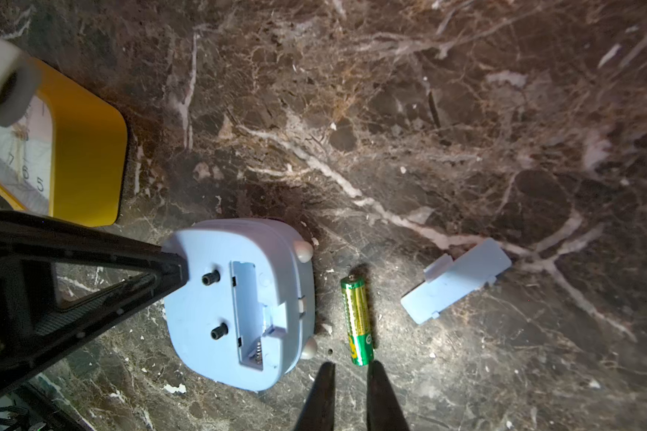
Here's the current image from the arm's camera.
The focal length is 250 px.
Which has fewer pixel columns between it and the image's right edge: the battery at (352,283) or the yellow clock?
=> the battery
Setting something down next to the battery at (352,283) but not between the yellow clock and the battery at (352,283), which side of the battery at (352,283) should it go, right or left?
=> right
